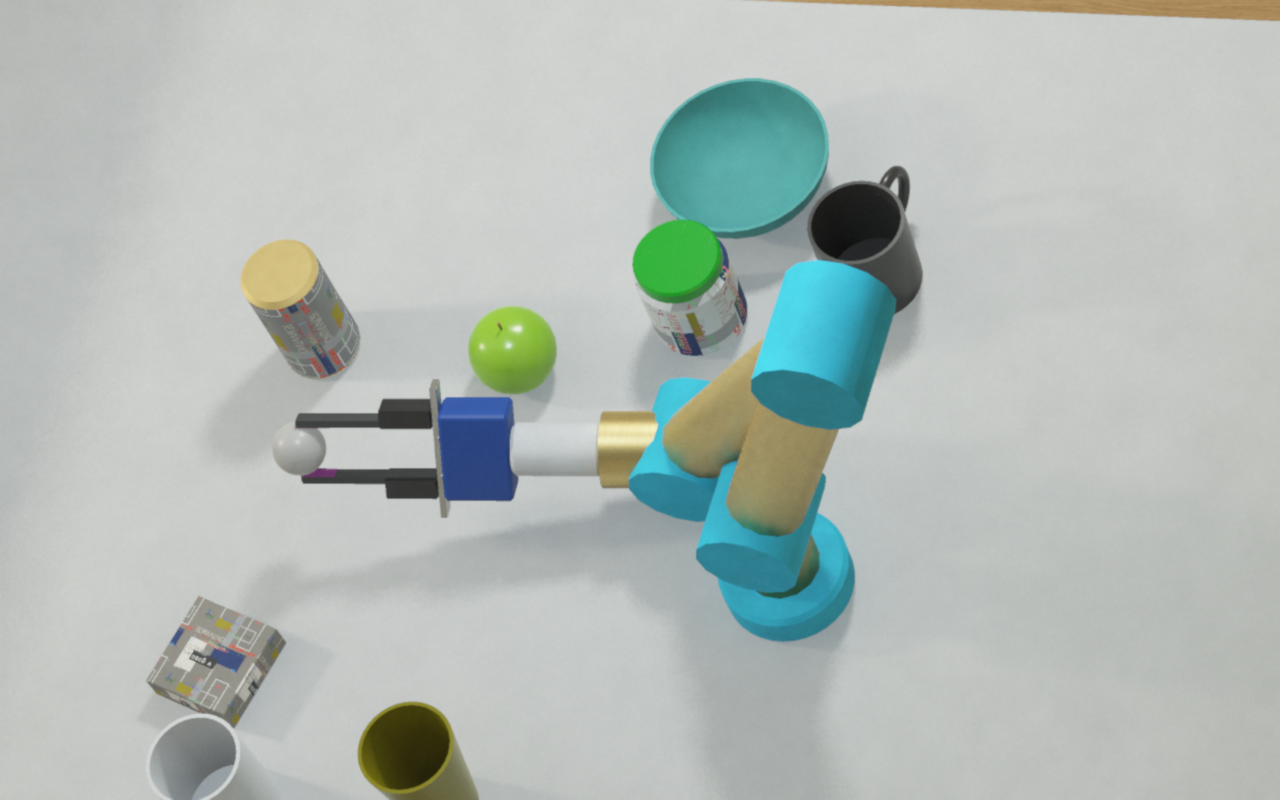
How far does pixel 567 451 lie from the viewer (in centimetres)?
270.5

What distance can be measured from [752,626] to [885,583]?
10.9 centimetres

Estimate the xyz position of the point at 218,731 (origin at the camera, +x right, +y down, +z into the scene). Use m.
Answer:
(-0.324, 0.255, 2.677)

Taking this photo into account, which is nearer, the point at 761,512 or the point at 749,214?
the point at 761,512

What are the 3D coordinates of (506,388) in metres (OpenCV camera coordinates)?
(-0.108, -0.009, 2.812)

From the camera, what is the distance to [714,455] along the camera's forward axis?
258.6 centimetres

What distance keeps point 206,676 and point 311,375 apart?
286mm

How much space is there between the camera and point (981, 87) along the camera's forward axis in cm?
288.8

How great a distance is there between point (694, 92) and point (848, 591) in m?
0.512

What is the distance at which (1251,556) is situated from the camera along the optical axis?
8.589 feet

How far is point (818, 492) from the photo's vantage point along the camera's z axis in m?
2.602

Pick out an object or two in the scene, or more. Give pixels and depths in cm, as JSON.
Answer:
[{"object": "ball", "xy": [298, 449], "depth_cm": 272.9}, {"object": "jar", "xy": [689, 287], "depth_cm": 274.2}]

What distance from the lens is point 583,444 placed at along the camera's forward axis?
8.872 ft

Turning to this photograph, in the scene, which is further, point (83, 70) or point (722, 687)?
point (83, 70)

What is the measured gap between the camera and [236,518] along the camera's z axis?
285.2 centimetres

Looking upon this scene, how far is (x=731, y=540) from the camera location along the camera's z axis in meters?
2.559

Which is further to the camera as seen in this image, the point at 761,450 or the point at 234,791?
the point at 234,791

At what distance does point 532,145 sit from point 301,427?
37.8 cm
